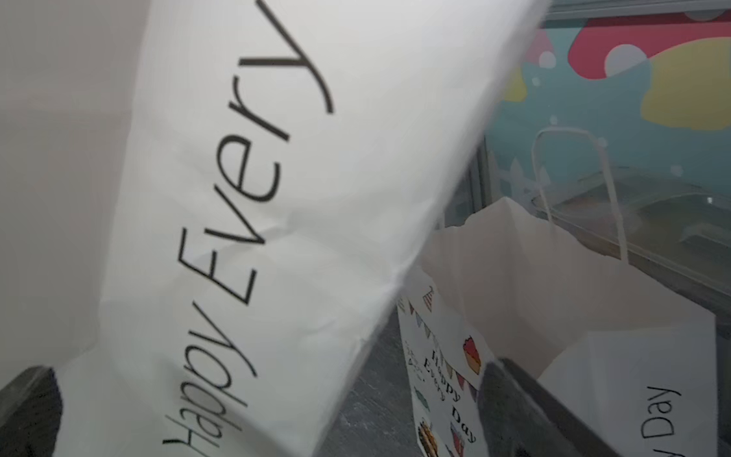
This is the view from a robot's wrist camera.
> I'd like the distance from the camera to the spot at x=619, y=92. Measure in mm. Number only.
671
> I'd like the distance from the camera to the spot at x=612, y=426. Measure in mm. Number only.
361
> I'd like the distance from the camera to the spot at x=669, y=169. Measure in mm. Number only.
659
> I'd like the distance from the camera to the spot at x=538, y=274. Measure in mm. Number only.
492
